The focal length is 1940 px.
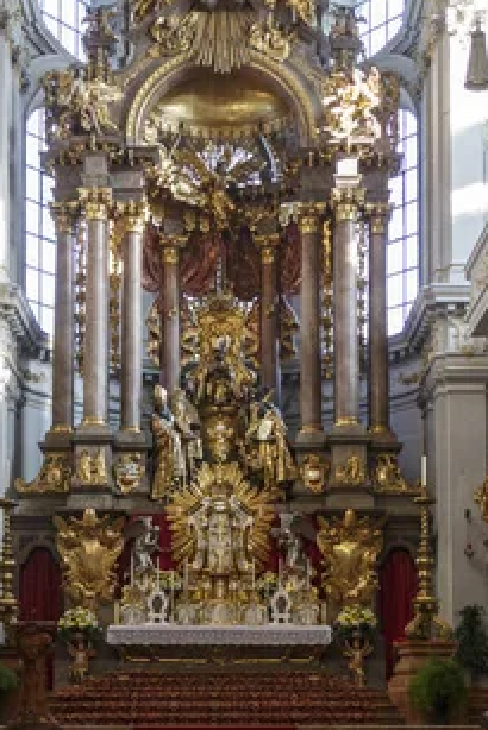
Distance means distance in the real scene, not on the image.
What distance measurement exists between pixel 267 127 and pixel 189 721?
11.5m

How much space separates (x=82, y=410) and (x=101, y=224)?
2718 mm

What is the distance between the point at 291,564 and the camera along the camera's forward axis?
25644mm

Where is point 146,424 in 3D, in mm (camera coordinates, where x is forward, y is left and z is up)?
(27382, 1376, -838)

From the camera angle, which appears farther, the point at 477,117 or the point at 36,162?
the point at 36,162

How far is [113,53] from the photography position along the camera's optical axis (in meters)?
28.8

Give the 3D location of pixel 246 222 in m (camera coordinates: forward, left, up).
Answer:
(29.32, -0.04, 2.16)

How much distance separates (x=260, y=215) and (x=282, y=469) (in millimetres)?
4492

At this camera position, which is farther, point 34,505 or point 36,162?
point 36,162

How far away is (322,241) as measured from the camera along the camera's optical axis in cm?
2785

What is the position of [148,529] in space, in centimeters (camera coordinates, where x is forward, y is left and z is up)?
(2631, 129, -222)

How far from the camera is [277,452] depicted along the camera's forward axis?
26649 mm

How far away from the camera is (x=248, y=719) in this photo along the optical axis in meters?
20.9

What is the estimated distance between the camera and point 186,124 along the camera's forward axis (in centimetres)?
2939

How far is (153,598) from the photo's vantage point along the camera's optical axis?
25.3 metres

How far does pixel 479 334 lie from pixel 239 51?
7581 millimetres

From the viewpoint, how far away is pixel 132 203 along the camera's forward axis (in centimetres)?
2750

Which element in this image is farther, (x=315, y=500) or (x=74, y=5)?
(x=74, y=5)

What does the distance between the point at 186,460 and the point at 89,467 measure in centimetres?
140

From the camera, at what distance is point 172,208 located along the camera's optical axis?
1153 inches

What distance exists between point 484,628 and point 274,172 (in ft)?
27.2
